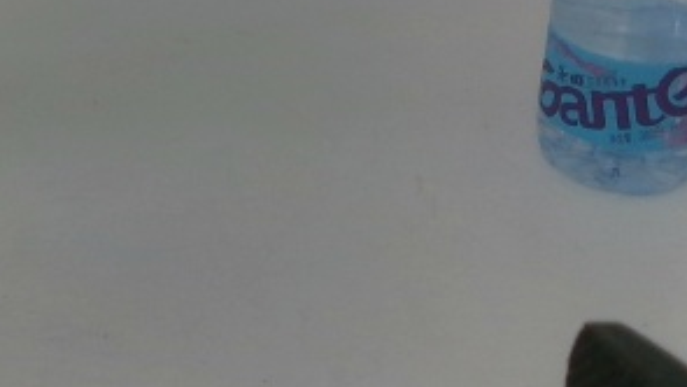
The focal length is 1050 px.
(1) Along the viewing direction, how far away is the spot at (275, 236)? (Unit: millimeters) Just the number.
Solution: 410
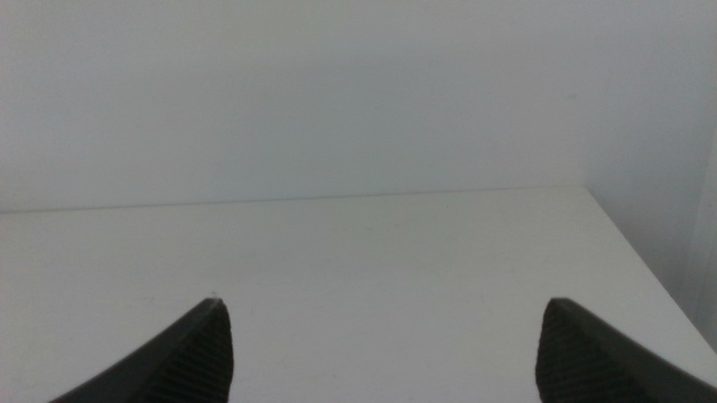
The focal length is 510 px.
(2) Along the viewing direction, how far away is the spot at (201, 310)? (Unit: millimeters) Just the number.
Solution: 107
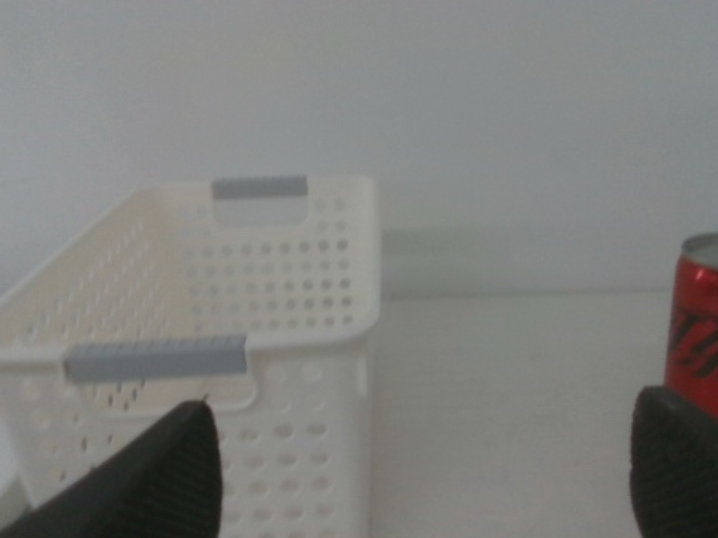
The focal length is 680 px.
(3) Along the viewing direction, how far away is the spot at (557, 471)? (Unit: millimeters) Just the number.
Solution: 414
